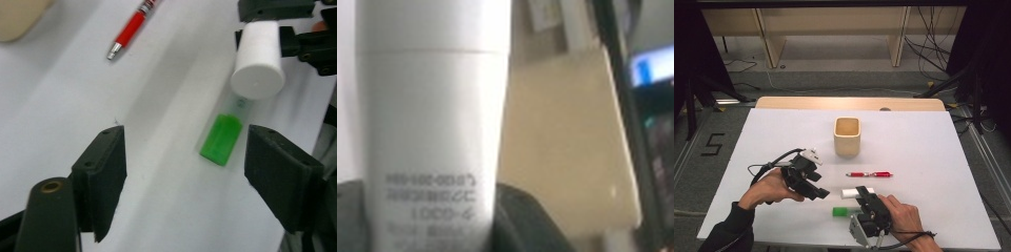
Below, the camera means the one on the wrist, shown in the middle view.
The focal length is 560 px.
**Determine whether pixel (389, 250) is positioned farther from the camera than pixel (526, 146).**
No.

**At what distance from the camera does pixel (473, 39) appear? Tell me briefly.**
Approximately 8.0 cm.

**How far apart are pixel (468, 128) and the white tube near (432, 199) in real space, point to point? Answer in a sentence.**
I get 1.1 cm.

**in the picture how much farther away pixel (547, 131) is than pixel (427, 24)
Answer in a sentence.**
It's 17.9 cm deeper.

**From where this photo was taken, how far away is the white tube near (432, 199)? Answer in a sentence.**
It's roughly 8.0 cm from the lens.

**Estimate the true distance between pixel (473, 39) and pixel (427, 24). Tell me briefly.**
Around 0.7 cm, point to point.

**Next, the distance between pixel (389, 250) and pixel (662, 207). Tell me briefly.**
~157.4 cm

